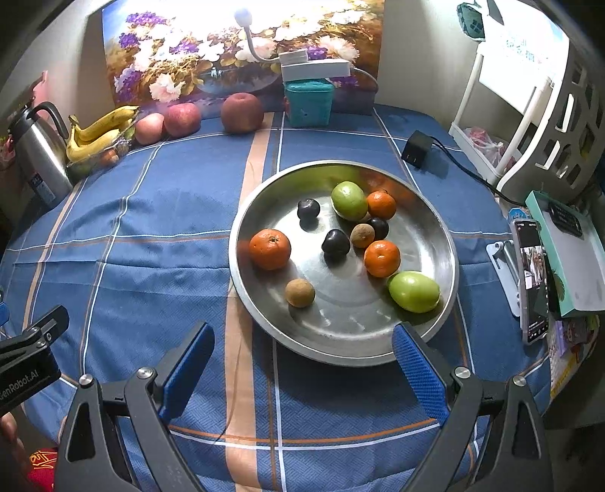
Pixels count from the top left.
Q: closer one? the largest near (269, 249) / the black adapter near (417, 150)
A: The largest.
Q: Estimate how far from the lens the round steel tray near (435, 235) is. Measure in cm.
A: 24 centimetres.
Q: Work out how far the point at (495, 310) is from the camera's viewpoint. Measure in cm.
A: 21 centimetres.
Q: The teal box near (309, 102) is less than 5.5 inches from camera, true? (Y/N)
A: N.
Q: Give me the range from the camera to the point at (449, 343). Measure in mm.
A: 196 millimetres.
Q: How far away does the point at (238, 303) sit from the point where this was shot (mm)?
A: 216 millimetres.
